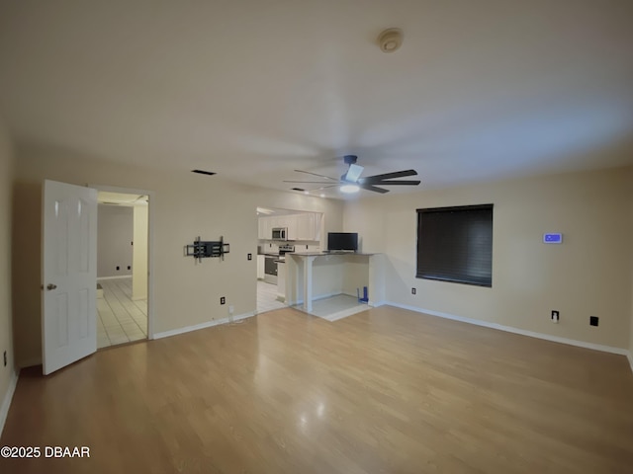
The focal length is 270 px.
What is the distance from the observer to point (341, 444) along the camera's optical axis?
192cm

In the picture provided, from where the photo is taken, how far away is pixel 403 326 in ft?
14.7

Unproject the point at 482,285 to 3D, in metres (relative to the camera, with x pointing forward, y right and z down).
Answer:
(4.57, 2.84, 0.84)

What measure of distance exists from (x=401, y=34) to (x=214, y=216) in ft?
12.7

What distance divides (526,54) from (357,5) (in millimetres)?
935

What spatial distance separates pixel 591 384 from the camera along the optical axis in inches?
109

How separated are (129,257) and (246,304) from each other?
6.74 metres

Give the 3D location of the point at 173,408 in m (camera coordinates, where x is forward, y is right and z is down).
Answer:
(2.30, -1.23, 1.48)

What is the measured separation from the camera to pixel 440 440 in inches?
77.7

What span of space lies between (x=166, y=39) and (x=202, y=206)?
3264mm

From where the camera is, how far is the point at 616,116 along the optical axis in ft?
6.43

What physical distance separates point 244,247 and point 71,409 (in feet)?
9.68

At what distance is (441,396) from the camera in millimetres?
2531

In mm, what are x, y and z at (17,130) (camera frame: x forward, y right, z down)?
(2369, -2653, -943)

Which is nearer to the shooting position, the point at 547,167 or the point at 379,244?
the point at 547,167

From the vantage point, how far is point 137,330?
13.8 ft

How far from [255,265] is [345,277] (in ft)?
8.90

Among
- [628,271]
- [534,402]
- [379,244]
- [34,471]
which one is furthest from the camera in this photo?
[379,244]

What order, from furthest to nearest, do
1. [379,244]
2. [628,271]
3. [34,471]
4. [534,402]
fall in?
1. [379,244]
2. [628,271]
3. [534,402]
4. [34,471]

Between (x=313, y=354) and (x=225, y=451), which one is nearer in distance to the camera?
(x=225, y=451)

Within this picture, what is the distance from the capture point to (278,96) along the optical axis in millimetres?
1765

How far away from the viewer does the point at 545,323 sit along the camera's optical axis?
3973 millimetres
